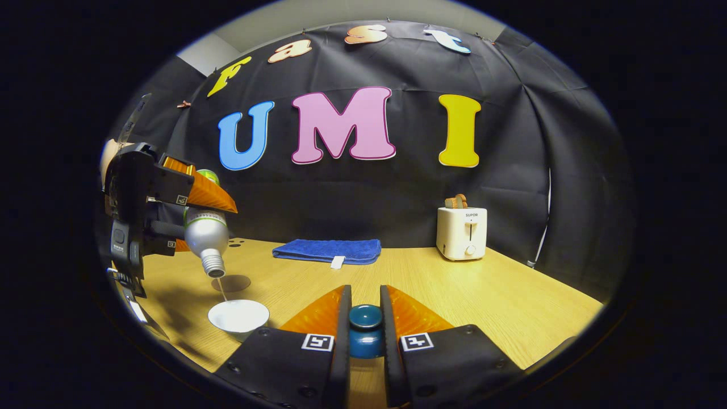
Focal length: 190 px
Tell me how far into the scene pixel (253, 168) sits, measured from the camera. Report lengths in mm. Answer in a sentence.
I'd say 567mm.
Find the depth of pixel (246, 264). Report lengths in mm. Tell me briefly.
About 390mm from the camera.
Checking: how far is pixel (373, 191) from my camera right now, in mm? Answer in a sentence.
Pixel (373, 191) sits about 547mm away.
